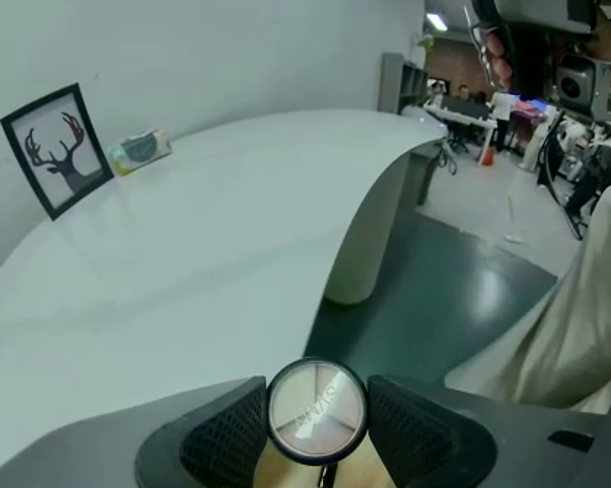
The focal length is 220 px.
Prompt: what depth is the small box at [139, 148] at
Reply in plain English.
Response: The depth of the small box at [139, 148] is 14.7 inches.

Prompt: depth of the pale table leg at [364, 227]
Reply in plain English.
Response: The picture puts the pale table leg at [364, 227] at a depth of 29.2 inches.

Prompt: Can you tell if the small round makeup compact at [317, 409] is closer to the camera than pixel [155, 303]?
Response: Yes

